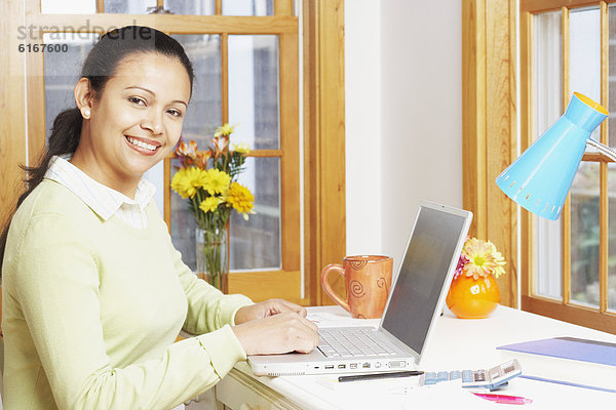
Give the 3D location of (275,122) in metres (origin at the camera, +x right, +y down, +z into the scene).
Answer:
(-0.12, -0.30, 2.91)

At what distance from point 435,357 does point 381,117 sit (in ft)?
4.90

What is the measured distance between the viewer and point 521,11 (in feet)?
7.31

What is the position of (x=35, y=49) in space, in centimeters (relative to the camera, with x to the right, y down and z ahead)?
(-90, -52, 265)

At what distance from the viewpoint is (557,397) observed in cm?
124

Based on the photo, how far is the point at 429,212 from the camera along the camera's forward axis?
1.61 meters

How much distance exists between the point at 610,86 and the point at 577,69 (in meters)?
0.14

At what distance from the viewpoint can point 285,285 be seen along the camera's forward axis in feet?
9.55

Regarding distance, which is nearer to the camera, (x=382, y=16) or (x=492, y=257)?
(x=492, y=257)

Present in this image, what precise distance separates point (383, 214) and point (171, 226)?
751mm

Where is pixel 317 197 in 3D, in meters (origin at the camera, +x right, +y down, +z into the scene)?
(0.03, -0.03, 2.83)

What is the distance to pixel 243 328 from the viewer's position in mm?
1408

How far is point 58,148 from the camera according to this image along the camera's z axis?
1588 mm

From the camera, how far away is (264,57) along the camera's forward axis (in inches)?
113

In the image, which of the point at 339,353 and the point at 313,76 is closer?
the point at 339,353

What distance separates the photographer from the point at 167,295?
153 cm

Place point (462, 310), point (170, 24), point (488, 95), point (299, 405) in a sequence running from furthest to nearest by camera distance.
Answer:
point (170, 24) → point (488, 95) → point (462, 310) → point (299, 405)

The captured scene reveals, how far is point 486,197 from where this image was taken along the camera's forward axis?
2.25m

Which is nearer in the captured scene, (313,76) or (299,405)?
(299,405)

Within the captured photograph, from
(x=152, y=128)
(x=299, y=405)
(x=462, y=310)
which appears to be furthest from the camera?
(x=462, y=310)

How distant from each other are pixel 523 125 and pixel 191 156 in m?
1.03

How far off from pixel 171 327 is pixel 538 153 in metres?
0.76

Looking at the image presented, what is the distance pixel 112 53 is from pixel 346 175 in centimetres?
145
